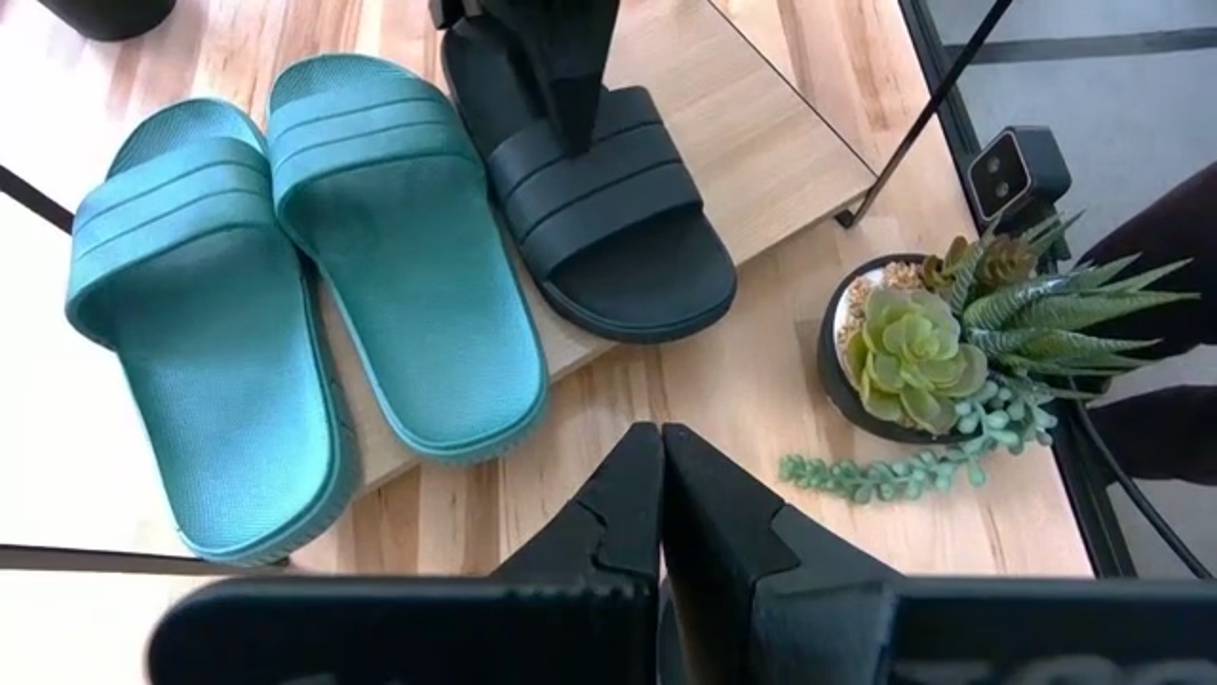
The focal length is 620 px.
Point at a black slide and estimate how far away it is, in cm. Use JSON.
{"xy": [628, 259], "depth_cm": 31.2}
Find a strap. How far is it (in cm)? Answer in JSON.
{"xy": [193, 193], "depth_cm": 28.5}
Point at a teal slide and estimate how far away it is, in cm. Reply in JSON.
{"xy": [187, 288], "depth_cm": 28.5}
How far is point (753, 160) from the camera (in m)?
0.36
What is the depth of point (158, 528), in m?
0.34
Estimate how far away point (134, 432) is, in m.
0.35
